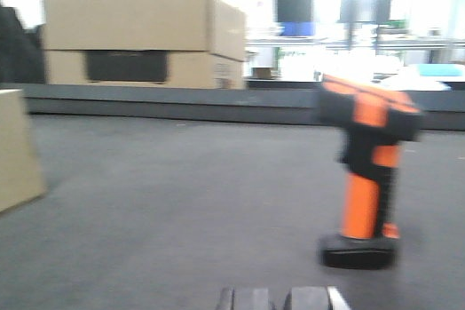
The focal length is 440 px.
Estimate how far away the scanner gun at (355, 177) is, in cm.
43.0
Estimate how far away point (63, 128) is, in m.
1.09
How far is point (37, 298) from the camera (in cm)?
41.3
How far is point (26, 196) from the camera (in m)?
0.63
